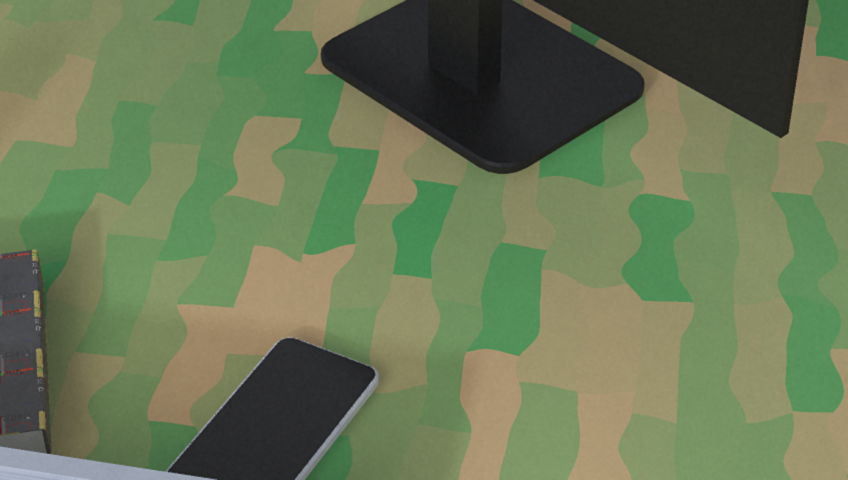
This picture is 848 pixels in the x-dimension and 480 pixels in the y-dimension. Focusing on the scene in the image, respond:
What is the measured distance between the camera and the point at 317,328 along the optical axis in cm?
122.1

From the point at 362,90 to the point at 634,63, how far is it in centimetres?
21.8

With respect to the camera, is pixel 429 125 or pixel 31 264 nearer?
pixel 31 264

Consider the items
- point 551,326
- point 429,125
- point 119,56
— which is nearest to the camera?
point 551,326

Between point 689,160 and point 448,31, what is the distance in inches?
8.17

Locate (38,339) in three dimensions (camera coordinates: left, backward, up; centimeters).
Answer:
(24.7, -117.3, -6.4)

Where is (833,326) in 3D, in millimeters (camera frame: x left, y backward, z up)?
(-273, -1219, -58)

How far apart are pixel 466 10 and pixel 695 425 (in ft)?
1.262

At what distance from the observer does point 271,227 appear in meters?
1.302

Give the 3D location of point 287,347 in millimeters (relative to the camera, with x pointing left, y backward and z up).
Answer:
(89, -1196, -70)

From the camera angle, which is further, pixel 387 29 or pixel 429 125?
pixel 387 29

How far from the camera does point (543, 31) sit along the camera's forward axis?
1470mm

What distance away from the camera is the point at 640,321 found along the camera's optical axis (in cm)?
122.4

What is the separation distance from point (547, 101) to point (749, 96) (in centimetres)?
21.6

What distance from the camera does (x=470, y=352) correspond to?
3.946 ft

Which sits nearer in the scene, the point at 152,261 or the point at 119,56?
the point at 152,261

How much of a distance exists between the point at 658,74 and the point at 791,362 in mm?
329

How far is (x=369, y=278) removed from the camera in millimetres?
1259

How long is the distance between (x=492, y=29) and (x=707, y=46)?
206 mm

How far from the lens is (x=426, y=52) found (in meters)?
1.448

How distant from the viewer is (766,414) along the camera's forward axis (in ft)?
3.799

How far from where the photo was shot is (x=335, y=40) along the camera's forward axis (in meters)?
1.462

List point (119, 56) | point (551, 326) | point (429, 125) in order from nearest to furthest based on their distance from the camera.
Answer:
point (551, 326) → point (429, 125) → point (119, 56)
